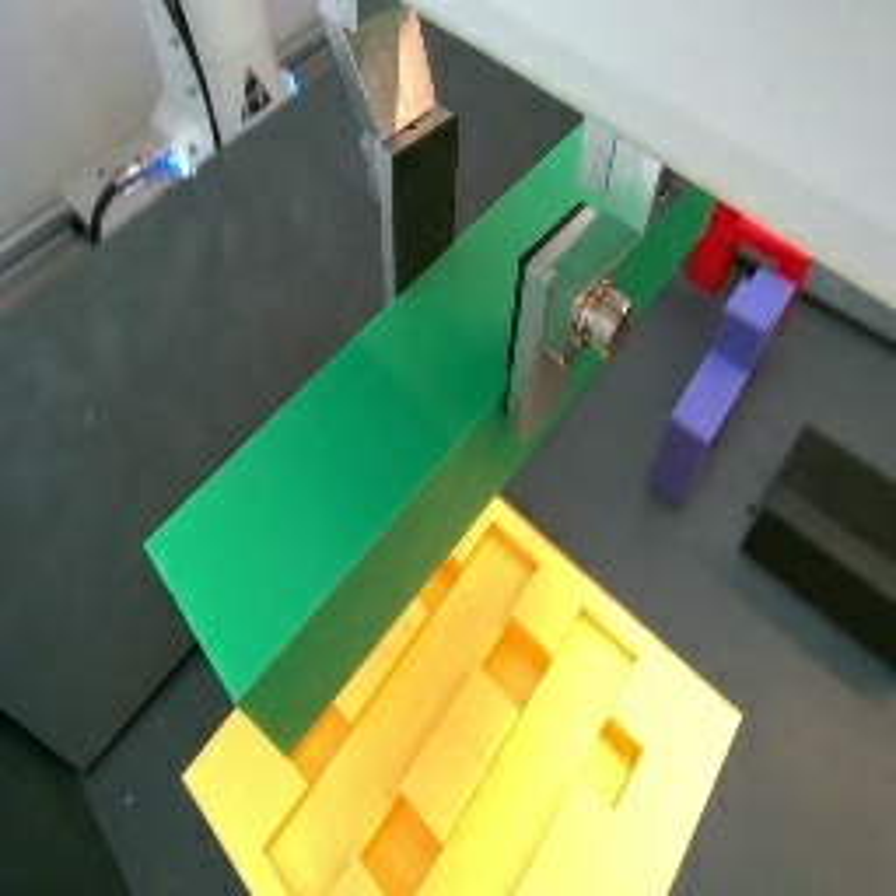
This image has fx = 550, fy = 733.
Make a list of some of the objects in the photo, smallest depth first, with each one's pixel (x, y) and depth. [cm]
1. yellow slotted board: [516, 729], 32.4 cm
2. black block: [127, 379], 37.6 cm
3. purple plastic block: [757, 306], 38.9 cm
4. purple plastic block: [708, 397], 39.6 cm
5. black block: [824, 526], 41.1 cm
6. red plastic block: [712, 260], 52.1 cm

